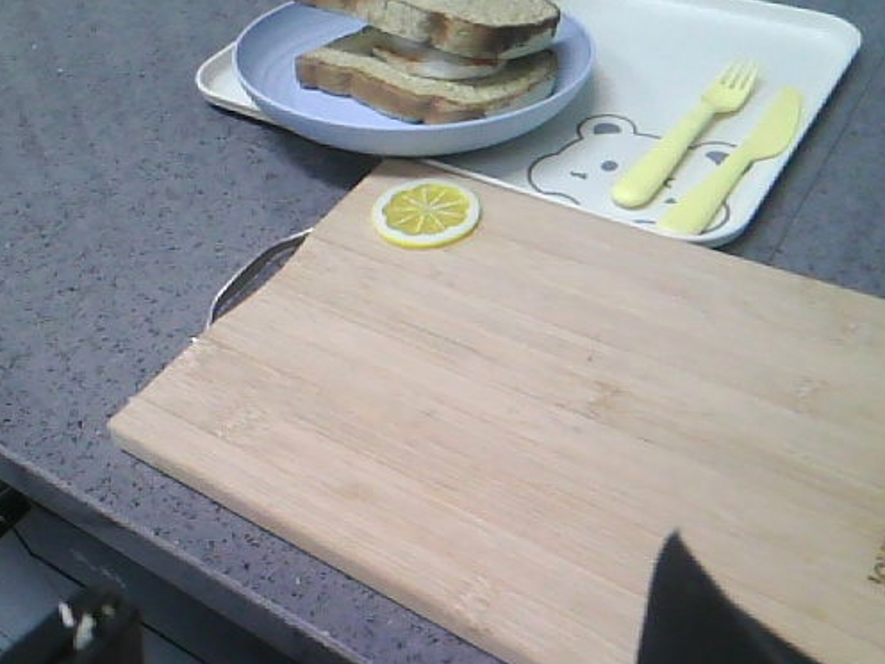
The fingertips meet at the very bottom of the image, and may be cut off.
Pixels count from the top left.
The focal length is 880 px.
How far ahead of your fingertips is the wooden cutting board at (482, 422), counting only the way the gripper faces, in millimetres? Around 256 millimetres to go.
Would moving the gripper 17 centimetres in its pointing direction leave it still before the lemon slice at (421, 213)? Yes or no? Yes
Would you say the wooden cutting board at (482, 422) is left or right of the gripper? Right!
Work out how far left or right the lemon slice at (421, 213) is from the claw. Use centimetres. Something like 2.3 centimetres right.
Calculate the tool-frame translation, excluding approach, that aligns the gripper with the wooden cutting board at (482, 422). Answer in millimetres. You'd move 45 millimetres right and 71 millimetres down.
